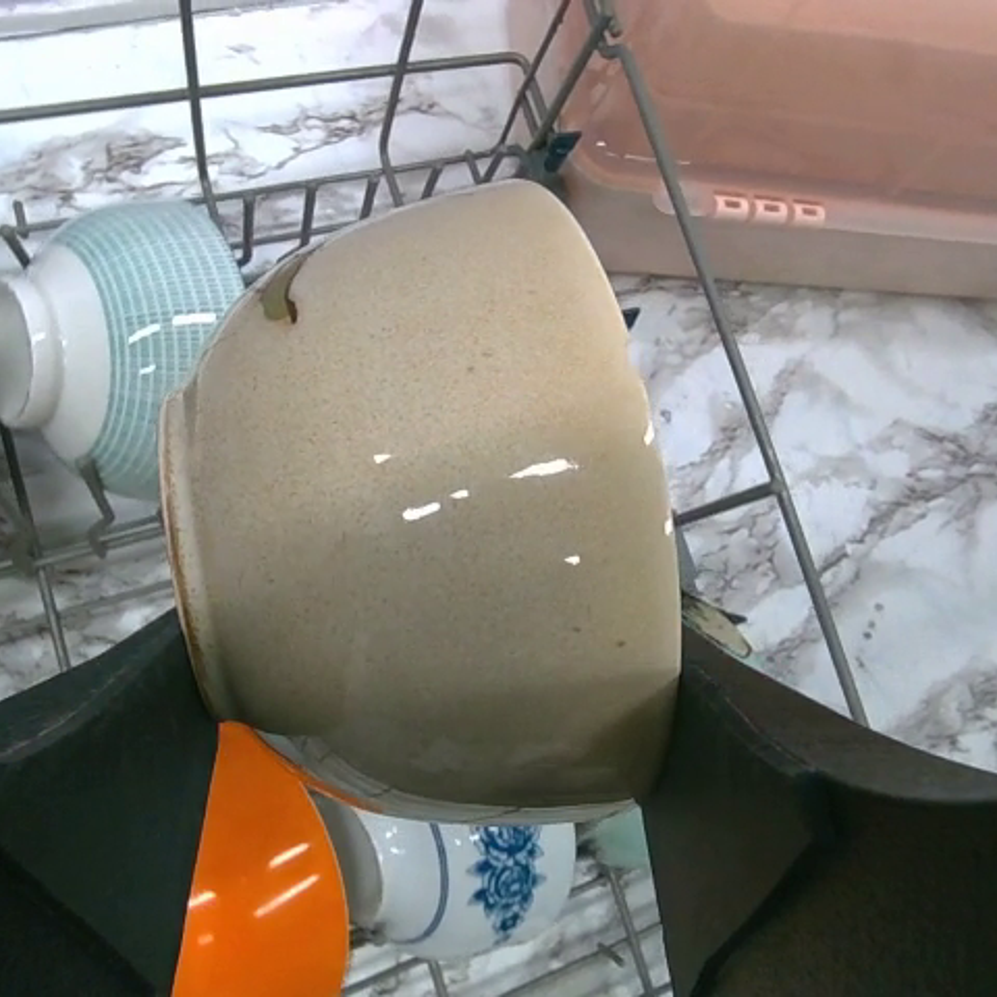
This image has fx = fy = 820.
how wide would u say the speckled beige ceramic bowl at (418, 499) is
Tell me briefly.

In reality, the speckled beige ceramic bowl at (418, 499) is 2.5 inches wide.

